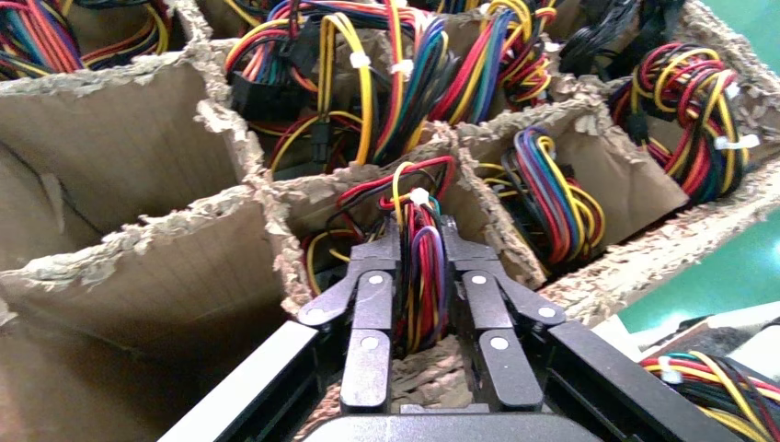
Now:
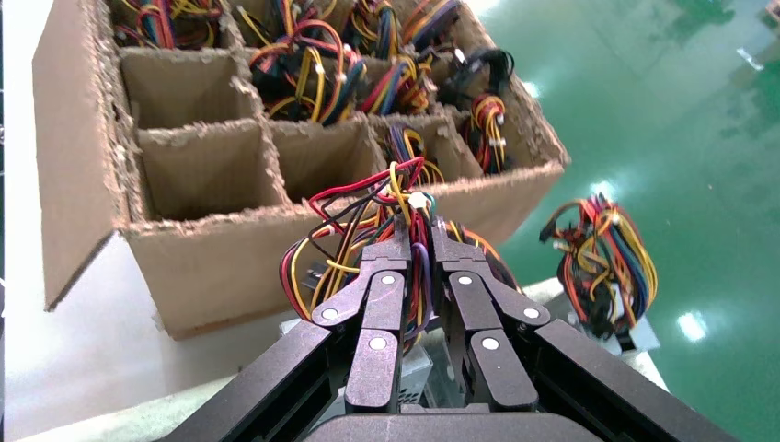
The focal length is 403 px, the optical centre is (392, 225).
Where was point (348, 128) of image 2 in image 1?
[424, 159]
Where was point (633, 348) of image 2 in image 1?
out of view
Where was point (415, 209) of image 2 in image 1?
moved
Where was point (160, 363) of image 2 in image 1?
out of view
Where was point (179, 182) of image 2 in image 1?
[142, 311]
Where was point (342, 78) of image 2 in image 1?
[404, 68]
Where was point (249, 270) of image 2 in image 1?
out of view
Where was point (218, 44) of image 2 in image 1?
[176, 42]
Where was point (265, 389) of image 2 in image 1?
on the gripper
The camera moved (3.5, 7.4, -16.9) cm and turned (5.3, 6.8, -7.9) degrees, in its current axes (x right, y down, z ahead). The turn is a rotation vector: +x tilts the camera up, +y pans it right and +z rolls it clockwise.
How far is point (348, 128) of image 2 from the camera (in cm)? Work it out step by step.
Match in image 1: (424, 159)
Lens distortion: small
Without the rotation = (424, 159) rotated by (-5.3, -6.8, 7.9) degrees = (382, 199)
Parallax in y = 199 - 128 = 71 px
Pixels from centre = 199 - 225 = -26 px
Depth = (focal length * move down - pixels from centre * move ahead) / parallax = (403 * 7.4 - (-26) * (-16.9)) / 71 = (2982.2 - 439.4) / 71 = 2542.8 / 71 = 35.8 cm
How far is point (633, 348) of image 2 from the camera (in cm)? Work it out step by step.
Match in image 1: out of view, so can't triangulate
Depth by eye ≈ 36.5 cm
